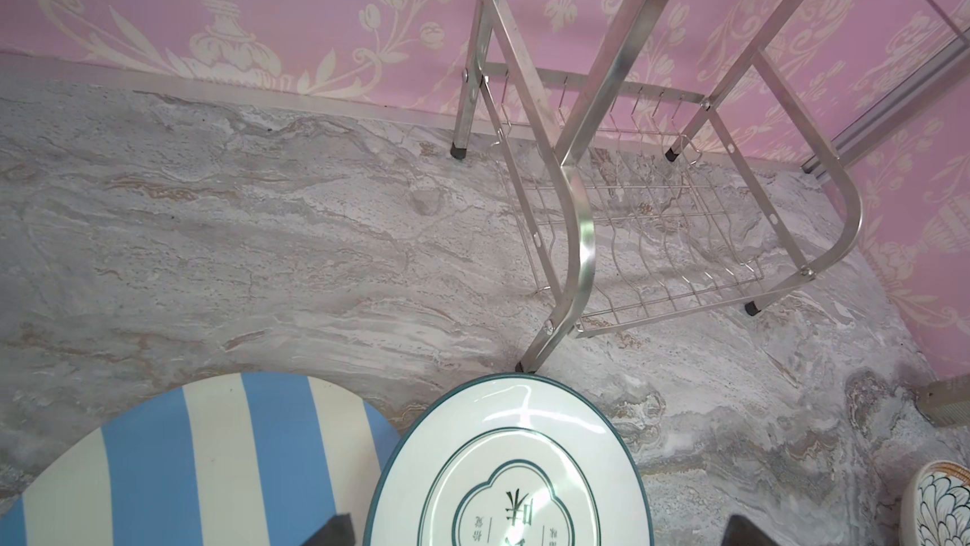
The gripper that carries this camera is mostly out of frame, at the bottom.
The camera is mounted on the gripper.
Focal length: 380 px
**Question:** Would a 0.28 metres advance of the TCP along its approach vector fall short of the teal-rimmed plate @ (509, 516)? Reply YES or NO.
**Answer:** NO

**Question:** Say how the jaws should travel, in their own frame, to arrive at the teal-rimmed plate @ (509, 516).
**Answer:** The hand-frame displacement from the fingertips to the teal-rimmed plate @ (509, 516) is 1.8 centimetres left, 15.1 centimetres down and 12.3 centimetres forward.

